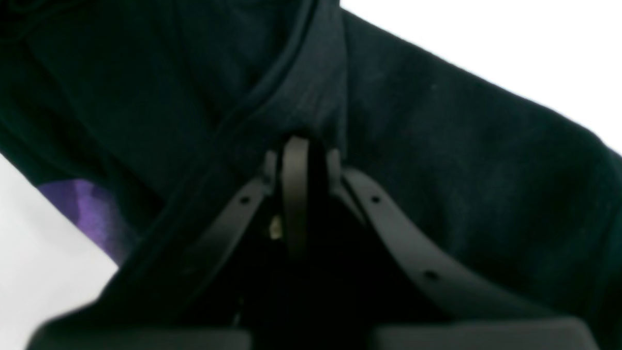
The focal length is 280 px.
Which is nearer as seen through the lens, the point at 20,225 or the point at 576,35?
the point at 576,35

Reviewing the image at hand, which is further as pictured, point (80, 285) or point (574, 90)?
point (80, 285)

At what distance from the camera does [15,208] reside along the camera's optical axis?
16.4cm

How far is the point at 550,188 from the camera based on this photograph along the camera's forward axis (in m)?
0.114

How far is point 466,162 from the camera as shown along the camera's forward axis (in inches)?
4.68

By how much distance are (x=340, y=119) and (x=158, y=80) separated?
8.1 centimetres

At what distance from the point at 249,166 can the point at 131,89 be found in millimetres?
65

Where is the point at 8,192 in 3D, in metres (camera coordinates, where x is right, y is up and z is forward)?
(-0.178, -0.010, 0.163)

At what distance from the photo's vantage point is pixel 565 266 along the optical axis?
0.115m

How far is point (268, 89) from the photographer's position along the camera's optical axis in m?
0.113

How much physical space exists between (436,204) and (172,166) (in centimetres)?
11.7

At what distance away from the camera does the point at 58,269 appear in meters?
0.169

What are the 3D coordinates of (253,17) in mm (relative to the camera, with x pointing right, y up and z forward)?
(-24, 64, 115)

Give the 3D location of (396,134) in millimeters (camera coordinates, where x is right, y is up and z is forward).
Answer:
(36, 17, 121)

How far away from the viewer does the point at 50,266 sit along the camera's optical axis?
168 millimetres

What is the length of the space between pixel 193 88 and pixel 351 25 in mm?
73

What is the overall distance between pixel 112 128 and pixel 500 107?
166 mm

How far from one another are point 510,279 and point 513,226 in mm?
23

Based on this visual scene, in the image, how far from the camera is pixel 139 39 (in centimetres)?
12.2

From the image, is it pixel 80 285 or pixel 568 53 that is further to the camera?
pixel 80 285

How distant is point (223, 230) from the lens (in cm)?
7.0
